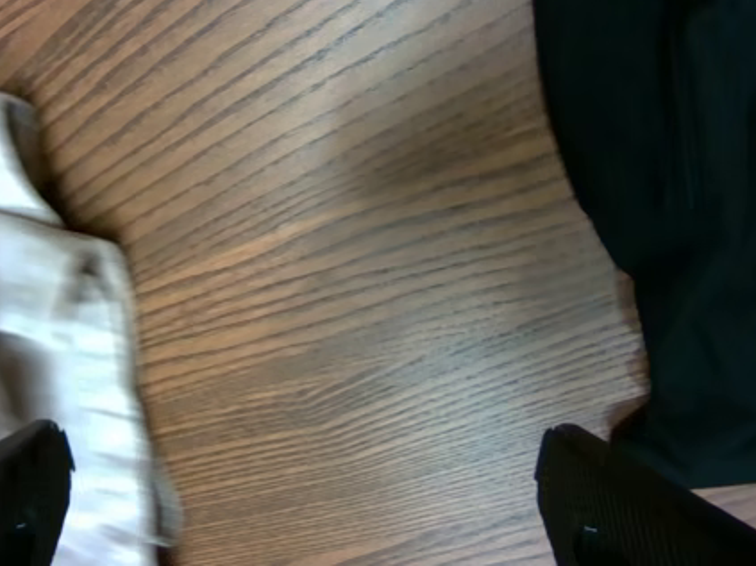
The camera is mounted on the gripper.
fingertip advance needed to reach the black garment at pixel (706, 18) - 9.3 cm
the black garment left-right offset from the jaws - 10.7 cm to the right
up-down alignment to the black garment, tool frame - 6.2 cm up
